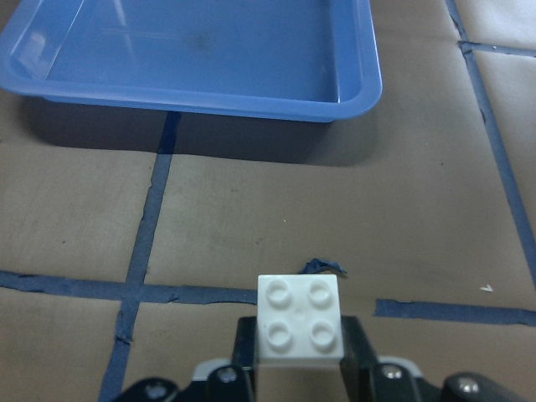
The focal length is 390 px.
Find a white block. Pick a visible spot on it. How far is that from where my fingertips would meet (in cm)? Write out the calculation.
Where the fingertips would meet: at (298, 341), depth ≈ 16.0 cm
White block: at (298, 310), depth ≈ 14.9 cm
Forward = object depth - fingertip depth = 14.9 - 16.0 = -1.1 cm
Right of the fingertips ≈ -0.1 cm
Down from the fingertips ≈ -1.6 cm
Total distance = √(forward² + right² + down²) = √((-1.1)² + (-0.1)² + (-1.6)²) = 1.9 cm
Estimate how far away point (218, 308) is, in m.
0.213
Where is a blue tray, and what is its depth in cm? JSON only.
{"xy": [274, 59], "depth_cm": 31.9}
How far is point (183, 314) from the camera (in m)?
0.210
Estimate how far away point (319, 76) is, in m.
0.312
